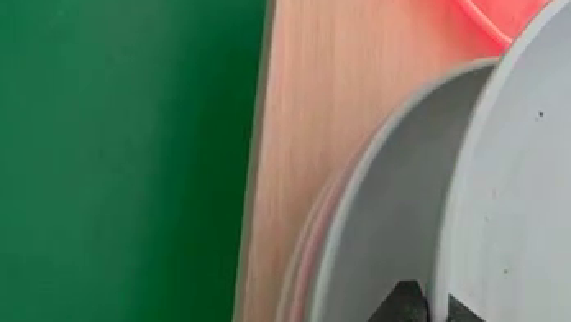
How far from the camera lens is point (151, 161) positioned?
1.010ft

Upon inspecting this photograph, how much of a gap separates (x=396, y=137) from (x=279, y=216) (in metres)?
0.04

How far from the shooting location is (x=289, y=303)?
0.15m

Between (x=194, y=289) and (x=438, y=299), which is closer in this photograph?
(x=438, y=299)

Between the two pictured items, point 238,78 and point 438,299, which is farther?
point 238,78

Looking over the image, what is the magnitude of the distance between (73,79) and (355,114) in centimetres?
18.4

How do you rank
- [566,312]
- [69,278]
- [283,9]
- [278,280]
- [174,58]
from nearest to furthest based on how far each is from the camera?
[566,312], [278,280], [283,9], [69,278], [174,58]

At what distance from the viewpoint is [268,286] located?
153 millimetres

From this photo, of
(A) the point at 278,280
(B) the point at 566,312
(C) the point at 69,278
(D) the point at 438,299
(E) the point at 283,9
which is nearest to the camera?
(D) the point at 438,299

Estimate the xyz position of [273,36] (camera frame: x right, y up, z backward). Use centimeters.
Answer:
(-0.3, 4.1, -18.5)

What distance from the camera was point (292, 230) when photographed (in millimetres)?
161

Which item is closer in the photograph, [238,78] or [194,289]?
[194,289]

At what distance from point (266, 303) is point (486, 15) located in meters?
0.15

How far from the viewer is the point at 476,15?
217 mm

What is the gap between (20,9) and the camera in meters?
0.31

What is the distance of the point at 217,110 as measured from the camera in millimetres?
333

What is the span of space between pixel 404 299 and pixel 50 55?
0.883ft

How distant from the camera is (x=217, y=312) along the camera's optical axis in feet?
0.96

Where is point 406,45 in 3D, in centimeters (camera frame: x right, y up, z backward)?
(4.6, 4.4, -20.4)

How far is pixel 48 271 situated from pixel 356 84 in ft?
0.59

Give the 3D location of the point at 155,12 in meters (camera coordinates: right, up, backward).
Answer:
(-0.075, 0.086, -0.338)

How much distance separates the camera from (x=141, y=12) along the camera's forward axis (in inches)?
13.16

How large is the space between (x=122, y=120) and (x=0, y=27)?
2.84 inches
